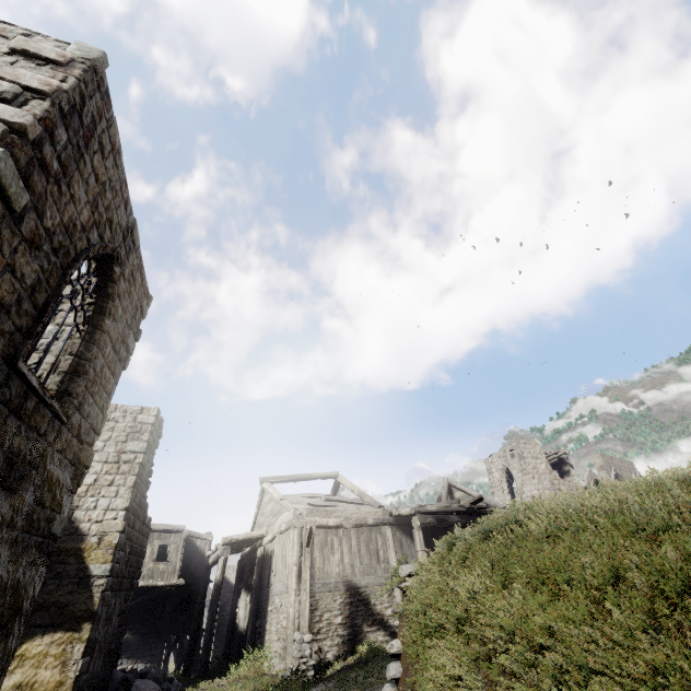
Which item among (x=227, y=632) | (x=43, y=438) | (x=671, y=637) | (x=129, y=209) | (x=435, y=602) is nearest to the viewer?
(x=671, y=637)

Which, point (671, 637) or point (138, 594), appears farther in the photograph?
point (138, 594)

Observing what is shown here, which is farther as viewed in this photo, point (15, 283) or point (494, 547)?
point (15, 283)

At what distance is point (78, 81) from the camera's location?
4.98m

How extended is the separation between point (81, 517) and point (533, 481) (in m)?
29.8

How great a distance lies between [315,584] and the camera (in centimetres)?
1467

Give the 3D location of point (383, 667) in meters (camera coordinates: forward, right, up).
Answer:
(11.13, 1.21, -10.26)

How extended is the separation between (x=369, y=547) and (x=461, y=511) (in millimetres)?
4923

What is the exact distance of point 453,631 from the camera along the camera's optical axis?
370 cm

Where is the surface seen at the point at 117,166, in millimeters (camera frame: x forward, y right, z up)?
(6645, -4324, 3388)

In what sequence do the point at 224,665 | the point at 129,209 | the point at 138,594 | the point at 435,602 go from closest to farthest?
the point at 435,602
the point at 129,209
the point at 224,665
the point at 138,594

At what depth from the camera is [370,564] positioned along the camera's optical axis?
16.2m

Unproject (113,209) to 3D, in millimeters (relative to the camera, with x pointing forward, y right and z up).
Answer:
(6757, -4483, 2623)

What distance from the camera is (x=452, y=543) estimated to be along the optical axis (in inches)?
181

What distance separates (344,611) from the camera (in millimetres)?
14562

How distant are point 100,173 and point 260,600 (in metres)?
18.9

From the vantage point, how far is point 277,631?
47.2 ft

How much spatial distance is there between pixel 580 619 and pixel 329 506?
16.6 metres

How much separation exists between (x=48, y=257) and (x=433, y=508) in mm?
16435

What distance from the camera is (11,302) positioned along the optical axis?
4.35m

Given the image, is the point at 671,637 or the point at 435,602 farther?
the point at 435,602

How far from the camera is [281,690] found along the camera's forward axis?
1049 centimetres

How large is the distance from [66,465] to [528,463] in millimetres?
31577
